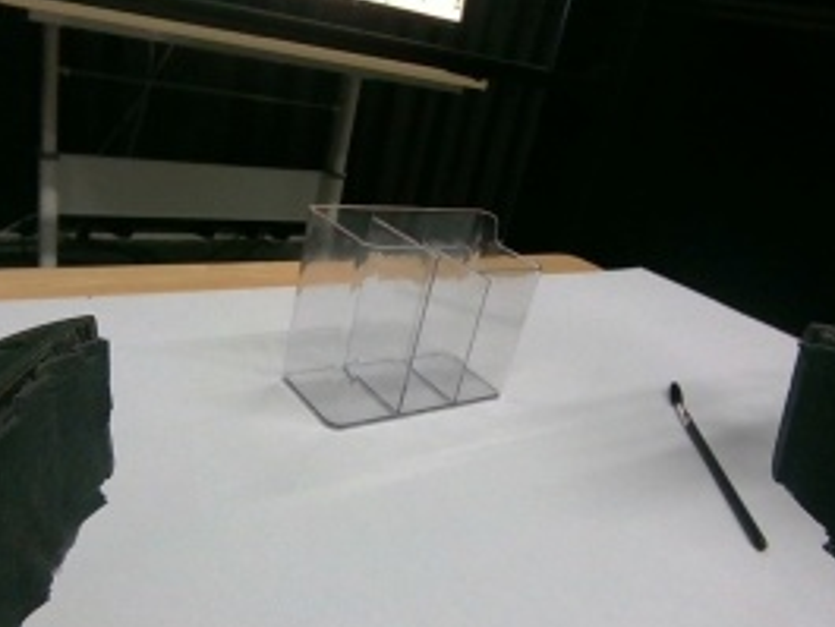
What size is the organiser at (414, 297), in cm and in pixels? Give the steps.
Actual span ≈ 13.5 cm
Opposite edges: (293, 314), (526, 322)
Span in the image = √((526 - 293)² + (322 - 314)²) = 233 px
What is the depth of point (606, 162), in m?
1.535
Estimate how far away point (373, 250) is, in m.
0.316
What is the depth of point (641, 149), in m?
1.487
